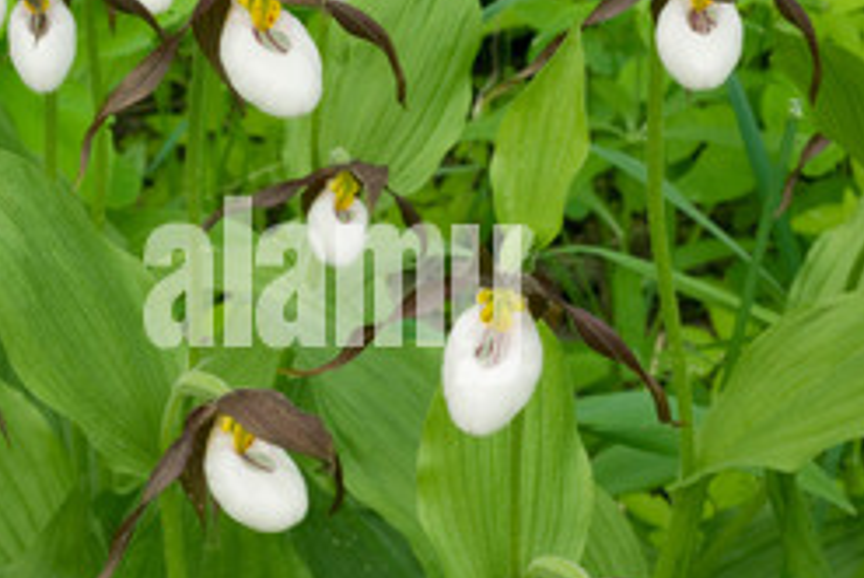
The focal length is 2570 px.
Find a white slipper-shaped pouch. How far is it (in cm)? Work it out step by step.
Location: (491, 362)
Endpoints: (473, 432), (508, 292)
Size in pixels = √((508 − 473)² + (432 − 292)²) = 144 px
Actual size ≈ 2.7 cm
Distance from the camera = focal length × actual size / size in pixels = 2570 × 2.7 / 144 = 48.2 cm
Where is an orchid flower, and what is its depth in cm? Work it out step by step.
Location: (498, 345)
Endpoints: (292, 369), (634, 355)
Size in pixels = √((634 − 292)² + (369 − 355)²) = 342 px
Actual size ≈ 6.4 cm
Distance from the camera = focal length × actual size / size in pixels = 2570 × 6.4 / 342 = 48.1 cm
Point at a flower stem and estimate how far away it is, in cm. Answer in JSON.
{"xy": [676, 341], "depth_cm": 57.1}
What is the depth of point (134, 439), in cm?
52.3
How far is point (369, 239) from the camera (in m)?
0.603
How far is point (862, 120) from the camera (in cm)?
59.8
